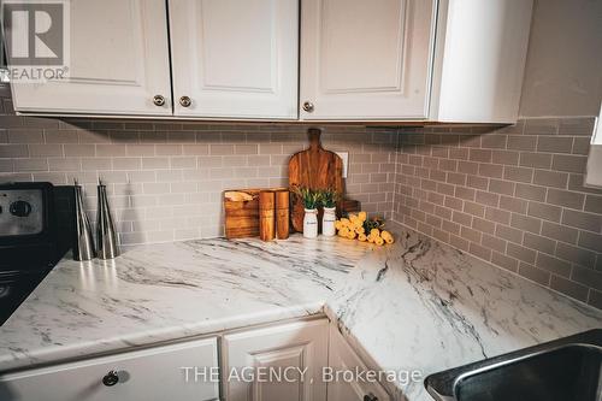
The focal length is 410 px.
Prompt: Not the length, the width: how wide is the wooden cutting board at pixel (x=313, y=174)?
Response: About 0.7 ft across.

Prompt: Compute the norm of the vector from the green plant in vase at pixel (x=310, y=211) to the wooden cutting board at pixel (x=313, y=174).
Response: Roughly 0.5 ft.

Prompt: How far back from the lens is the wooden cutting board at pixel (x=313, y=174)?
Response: About 5.2 ft from the camera.

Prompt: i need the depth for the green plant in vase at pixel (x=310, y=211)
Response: Its depth is about 4.9 ft.

